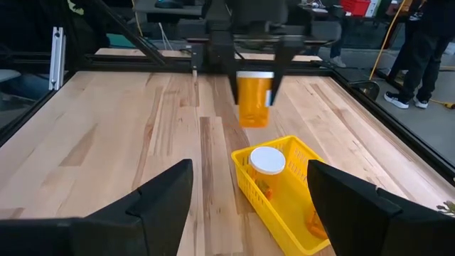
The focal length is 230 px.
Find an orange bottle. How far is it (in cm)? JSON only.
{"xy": [253, 80], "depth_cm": 26.8}
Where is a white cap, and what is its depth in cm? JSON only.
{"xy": [267, 159], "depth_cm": 29.1}
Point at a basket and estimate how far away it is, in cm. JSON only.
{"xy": [280, 224], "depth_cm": 24.2}
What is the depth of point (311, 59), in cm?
80.4
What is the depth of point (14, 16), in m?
0.583
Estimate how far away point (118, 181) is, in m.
0.329
